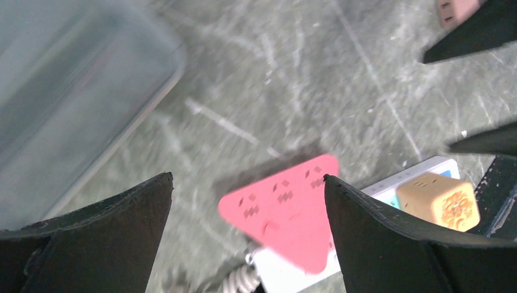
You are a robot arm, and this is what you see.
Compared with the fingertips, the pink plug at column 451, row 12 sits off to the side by 10 in to the right.
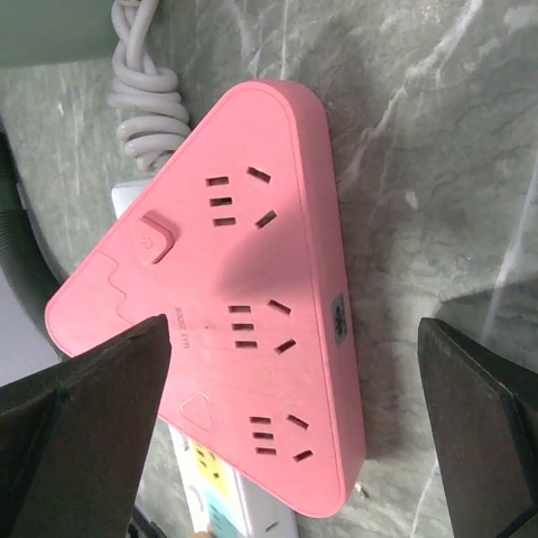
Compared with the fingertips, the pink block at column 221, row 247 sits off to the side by 1 in to the left.
